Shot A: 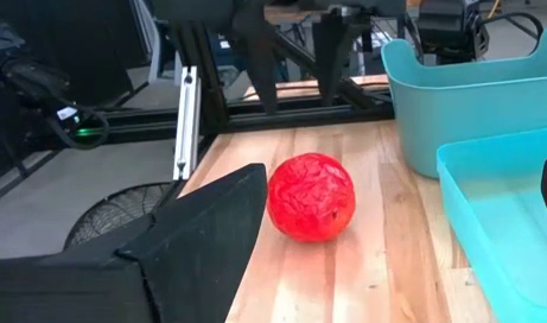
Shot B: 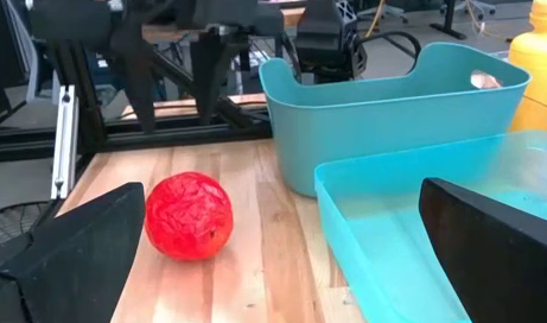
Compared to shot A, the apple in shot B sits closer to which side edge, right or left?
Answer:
left
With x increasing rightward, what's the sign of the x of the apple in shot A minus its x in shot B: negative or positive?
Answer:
positive
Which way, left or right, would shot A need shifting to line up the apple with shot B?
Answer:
left
